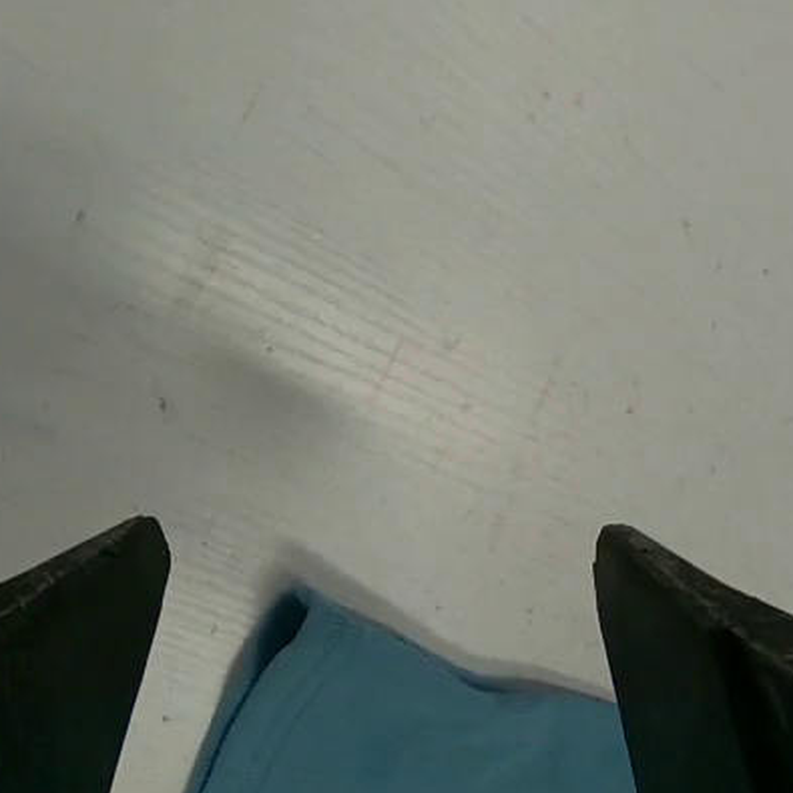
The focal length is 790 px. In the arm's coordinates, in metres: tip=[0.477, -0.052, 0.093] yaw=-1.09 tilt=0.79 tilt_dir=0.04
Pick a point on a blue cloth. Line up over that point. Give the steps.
Blue cloth: pixel (386, 787)
Where the gripper would land: (280, 466)
Error right in the picture ≈ 0.033 m
Error up in the picture ≈ -0.110 m
Picture right, in the arm's axes = (cos(yaw), sin(yaw)) = (cos(-1.09), sin(-1.09)) = (0.462, -0.887)
Picture up, in the arm's axes = (-sin(yaw), cos(yaw)) = (0.887, 0.462)
Move = error right × picture right + error up × picture up = 0.033 × (0.462, -0.887) + (-0.110) × (0.887, 0.462) = (-0.082, -0.080) m
Goal = tip + move = (0.477, -0.052) + (-0.082, -0.080) = (0.395, -0.132) m
Length of the move = √((-0.082)² + (-0.080)²) = 0.115 m
Lined up before the move (within 0.02 m)? 0.115 ≥ 0.02, so no
